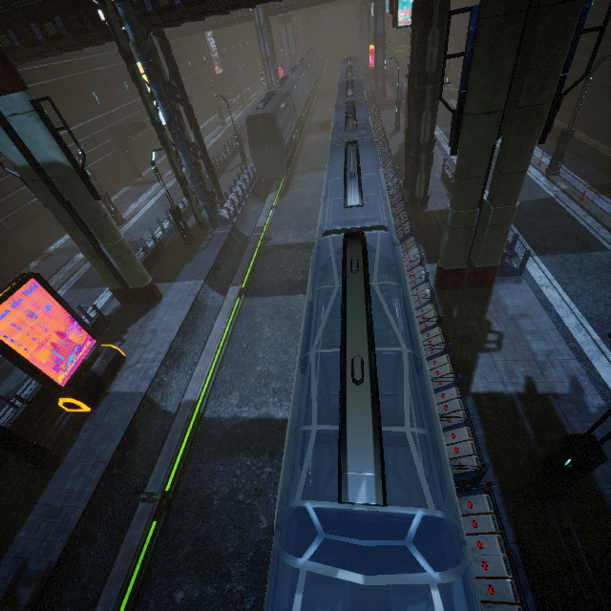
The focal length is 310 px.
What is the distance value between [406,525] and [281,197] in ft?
78.2

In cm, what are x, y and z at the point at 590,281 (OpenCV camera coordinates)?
(1125, -96, 1206)

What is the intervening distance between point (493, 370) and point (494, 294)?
151 inches

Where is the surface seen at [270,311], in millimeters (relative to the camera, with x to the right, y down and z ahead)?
(-1767, 315, 15492)

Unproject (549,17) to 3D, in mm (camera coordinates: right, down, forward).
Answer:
(5664, -6684, 7094)

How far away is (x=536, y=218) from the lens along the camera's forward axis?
1566 centimetres

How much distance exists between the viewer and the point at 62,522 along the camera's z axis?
883 cm

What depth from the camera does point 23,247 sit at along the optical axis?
21438mm

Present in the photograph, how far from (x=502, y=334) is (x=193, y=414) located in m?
11.6

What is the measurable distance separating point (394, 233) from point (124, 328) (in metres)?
13.9

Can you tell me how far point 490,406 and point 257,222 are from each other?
17328mm

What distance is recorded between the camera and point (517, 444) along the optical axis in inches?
328

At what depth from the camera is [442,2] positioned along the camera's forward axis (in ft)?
40.6

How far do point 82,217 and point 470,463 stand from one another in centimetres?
1600

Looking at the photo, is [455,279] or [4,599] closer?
[4,599]

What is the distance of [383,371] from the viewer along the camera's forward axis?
640 centimetres

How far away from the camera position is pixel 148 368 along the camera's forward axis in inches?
495

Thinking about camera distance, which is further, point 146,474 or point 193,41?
point 193,41

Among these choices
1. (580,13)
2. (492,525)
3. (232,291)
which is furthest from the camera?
(232,291)

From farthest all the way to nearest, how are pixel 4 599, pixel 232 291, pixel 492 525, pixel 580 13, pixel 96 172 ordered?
pixel 96 172
pixel 232 291
pixel 4 599
pixel 580 13
pixel 492 525

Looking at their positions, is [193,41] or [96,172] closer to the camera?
[96,172]

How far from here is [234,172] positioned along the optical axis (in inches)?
1128

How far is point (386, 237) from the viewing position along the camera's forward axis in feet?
29.6
